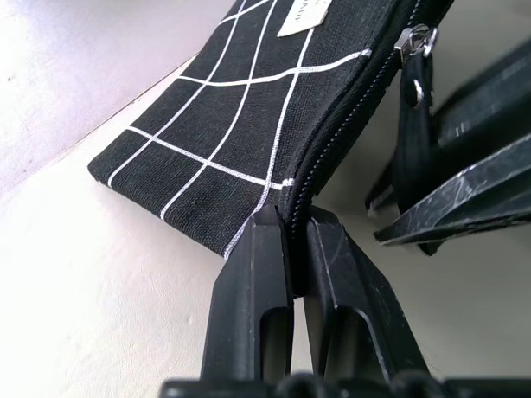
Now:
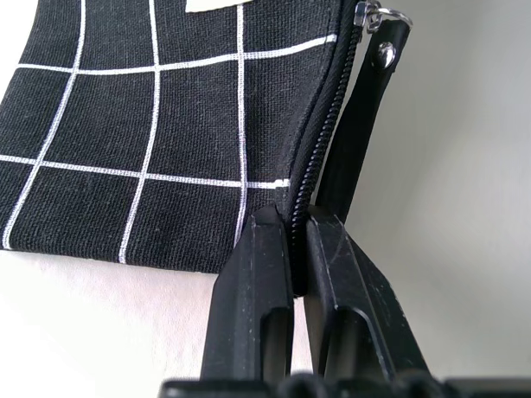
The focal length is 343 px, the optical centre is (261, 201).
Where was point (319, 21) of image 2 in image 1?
moved
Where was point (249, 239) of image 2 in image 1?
on the gripper
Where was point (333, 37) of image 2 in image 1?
moved
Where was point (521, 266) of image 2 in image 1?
out of view
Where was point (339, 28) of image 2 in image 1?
moved
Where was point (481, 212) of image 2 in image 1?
out of view
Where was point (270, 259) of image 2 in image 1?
on the gripper
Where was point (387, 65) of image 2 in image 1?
moved
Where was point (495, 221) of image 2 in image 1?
out of view
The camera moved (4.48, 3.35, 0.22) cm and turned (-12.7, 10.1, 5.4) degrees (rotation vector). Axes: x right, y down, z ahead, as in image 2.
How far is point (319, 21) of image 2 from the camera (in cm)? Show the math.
Same point in image 1: it moved, so can't triangulate
Depth by eye ≈ 10.3 cm
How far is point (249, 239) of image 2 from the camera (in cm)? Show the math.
Same point in image 1: it moves with the camera, so can't triangulate
Depth by eye ≈ 7.5 cm
